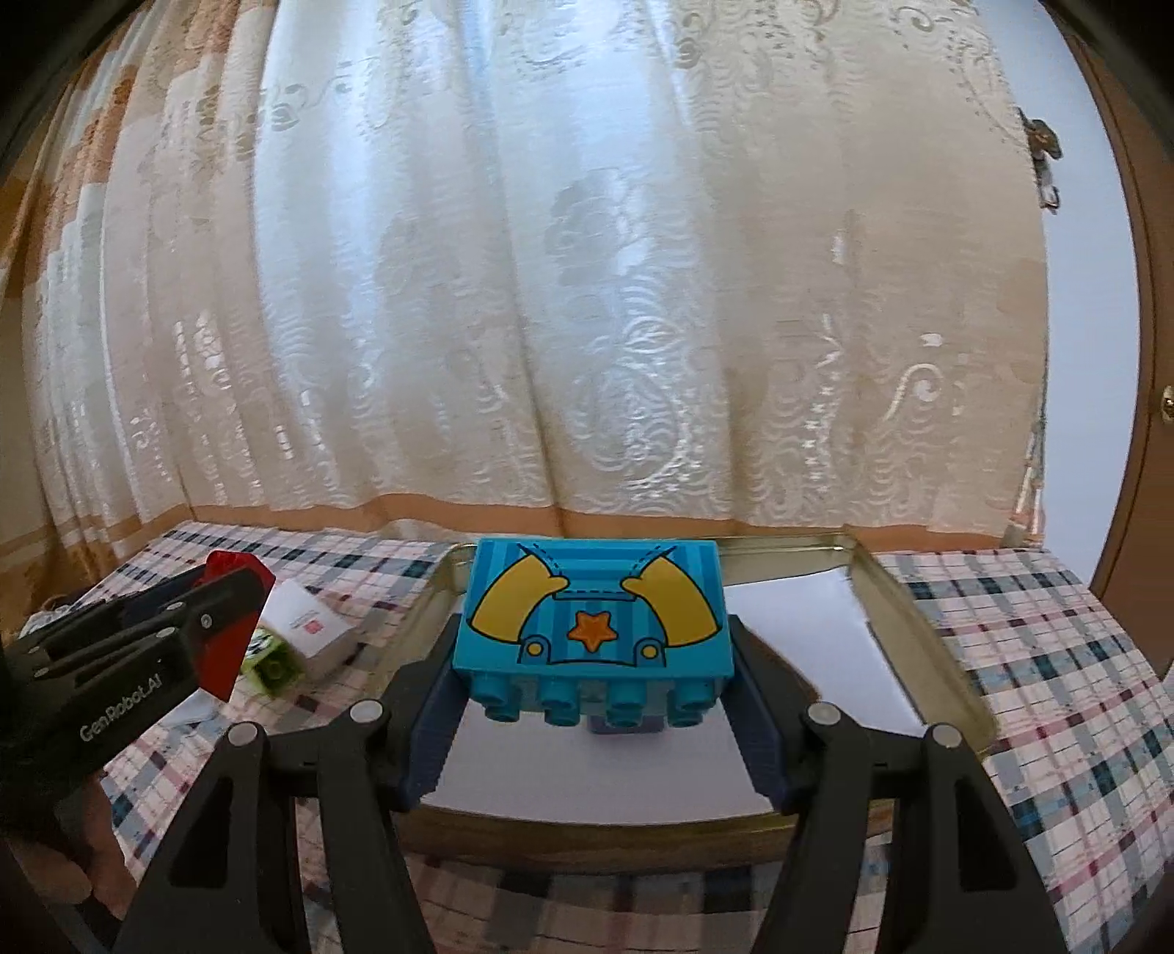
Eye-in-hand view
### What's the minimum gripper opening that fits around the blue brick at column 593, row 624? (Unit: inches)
1.7 inches, roughly.

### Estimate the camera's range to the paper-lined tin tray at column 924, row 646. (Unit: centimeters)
It's about 18.8 centimeters away.

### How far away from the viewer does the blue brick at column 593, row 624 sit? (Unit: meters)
Around 0.095 meters.

